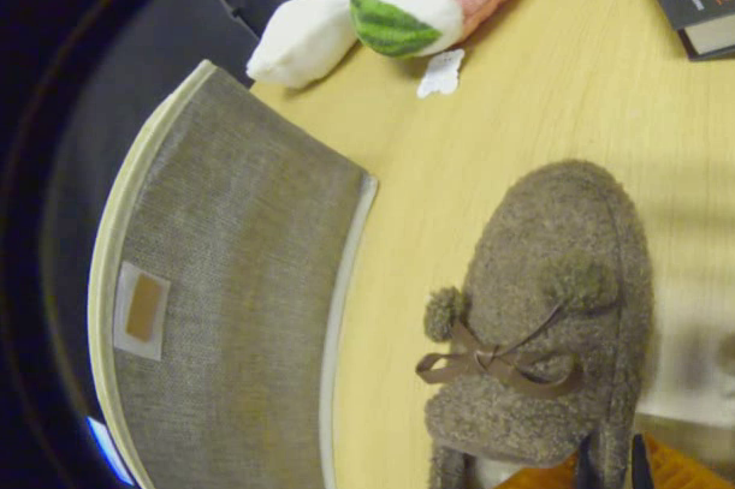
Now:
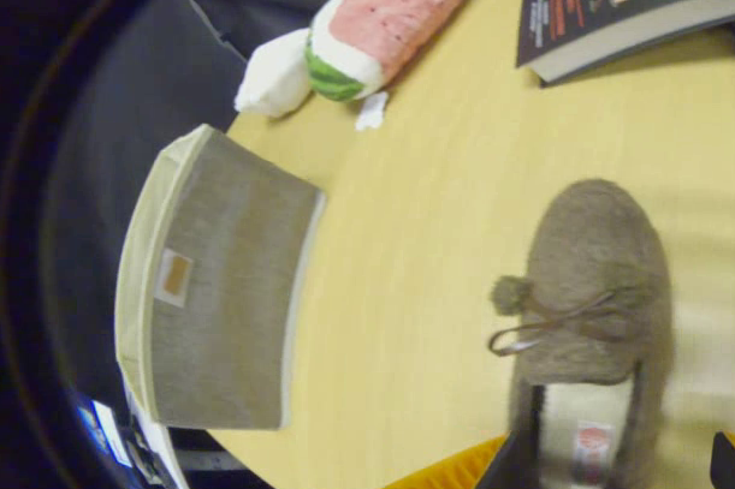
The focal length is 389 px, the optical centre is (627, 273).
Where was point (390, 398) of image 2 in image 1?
hidden
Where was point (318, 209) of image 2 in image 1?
[365, 201]
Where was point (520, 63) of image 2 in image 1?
[673, 25]
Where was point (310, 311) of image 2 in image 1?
[359, 349]
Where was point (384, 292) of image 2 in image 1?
hidden
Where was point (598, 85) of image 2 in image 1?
out of view
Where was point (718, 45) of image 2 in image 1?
out of view
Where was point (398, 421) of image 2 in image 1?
out of view
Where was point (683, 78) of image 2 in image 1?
out of view
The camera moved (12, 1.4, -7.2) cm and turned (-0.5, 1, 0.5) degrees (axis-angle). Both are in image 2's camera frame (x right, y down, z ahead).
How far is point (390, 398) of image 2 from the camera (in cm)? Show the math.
Same point in image 1: hidden, so can't triangulate
Depth ≈ 24.0 cm
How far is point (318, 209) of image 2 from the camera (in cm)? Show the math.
Same point in image 1: (365, 201)
Lens distortion: too large to triangulate
Depth ≈ 29.0 cm
